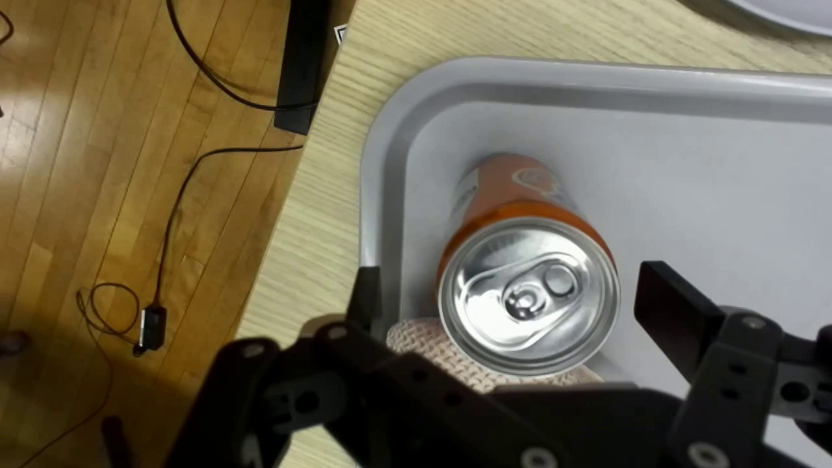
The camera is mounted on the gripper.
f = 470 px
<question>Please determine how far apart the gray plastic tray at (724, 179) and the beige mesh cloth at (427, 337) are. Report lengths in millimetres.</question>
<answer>158 millimetres</answer>
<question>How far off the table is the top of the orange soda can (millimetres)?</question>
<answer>106 millimetres</answer>
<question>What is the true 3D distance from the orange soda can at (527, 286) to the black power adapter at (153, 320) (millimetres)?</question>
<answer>1252 millimetres</answer>
